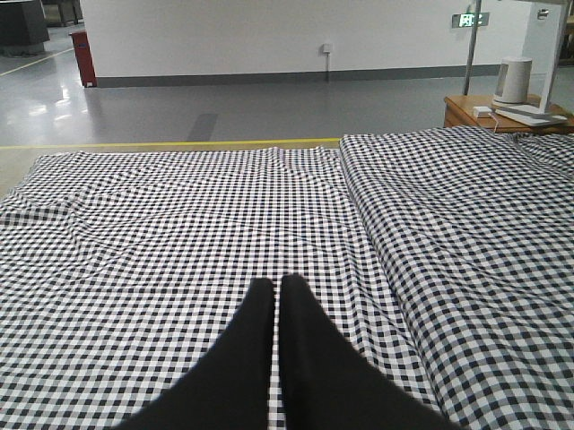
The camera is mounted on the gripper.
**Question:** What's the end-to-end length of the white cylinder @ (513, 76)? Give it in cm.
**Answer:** 17.8 cm

